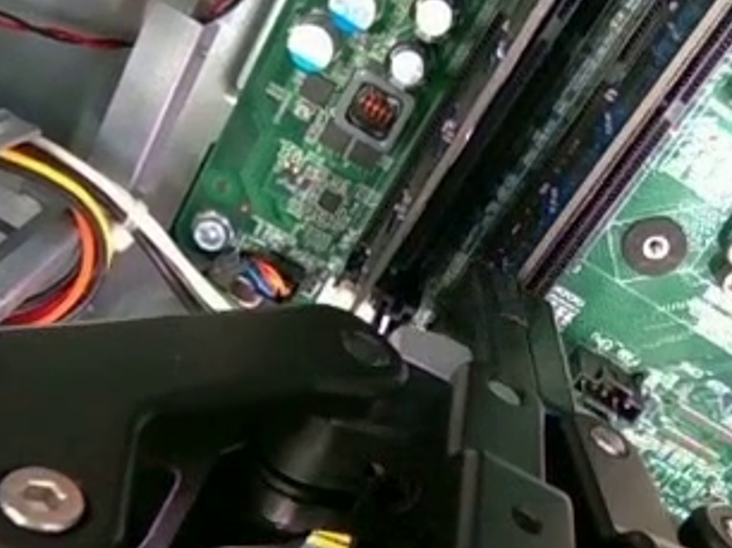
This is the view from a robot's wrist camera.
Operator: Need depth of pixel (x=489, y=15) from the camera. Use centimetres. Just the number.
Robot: 16
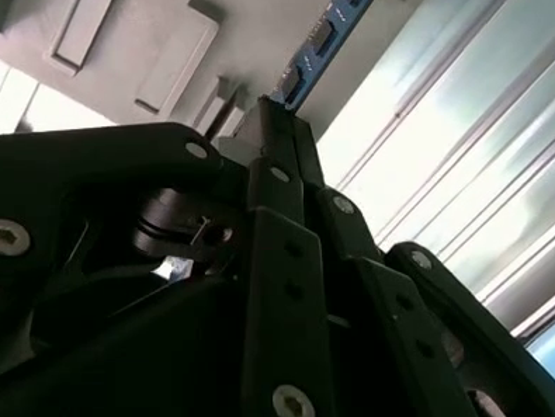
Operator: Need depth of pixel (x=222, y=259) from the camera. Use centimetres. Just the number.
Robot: 11
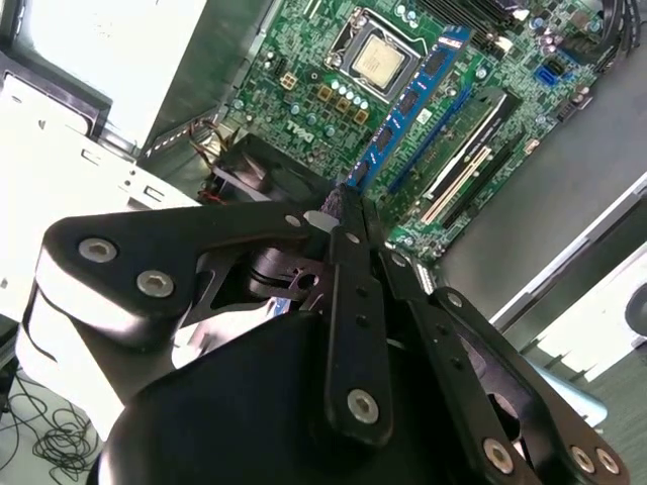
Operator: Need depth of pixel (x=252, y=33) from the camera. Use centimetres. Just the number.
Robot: 32
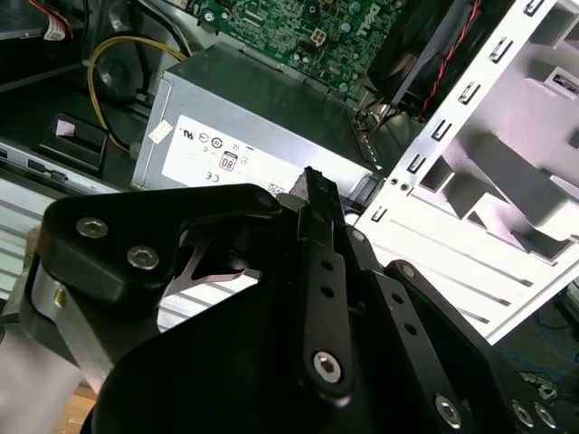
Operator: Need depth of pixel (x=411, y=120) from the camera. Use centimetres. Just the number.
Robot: 25
